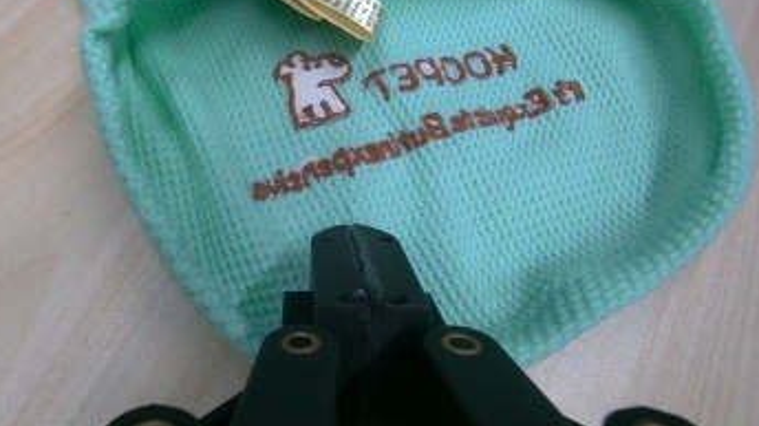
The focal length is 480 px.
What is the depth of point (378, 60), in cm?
13.3
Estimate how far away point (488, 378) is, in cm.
6.2
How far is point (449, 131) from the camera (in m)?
0.13
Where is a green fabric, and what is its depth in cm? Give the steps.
Location: (460, 137)
Edge pixels: (118, 168), (751, 168)
Span in pixels = 751 - 118 = 633 px
True span ≈ 16.4 cm
Distance from the camera = focal length * true span / span in pixels = 480 * 16.4 / 633 = 12.4 cm
